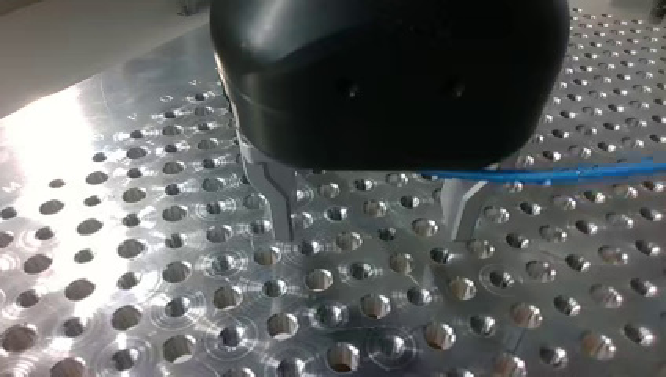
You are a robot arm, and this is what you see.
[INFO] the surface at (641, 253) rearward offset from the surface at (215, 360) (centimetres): 3.4
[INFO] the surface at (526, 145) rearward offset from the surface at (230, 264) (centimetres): 5.6
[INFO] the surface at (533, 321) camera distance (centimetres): 14.2
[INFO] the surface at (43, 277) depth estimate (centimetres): 15.0
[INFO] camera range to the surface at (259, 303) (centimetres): 14.5
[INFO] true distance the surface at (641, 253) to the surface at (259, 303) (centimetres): 13.0
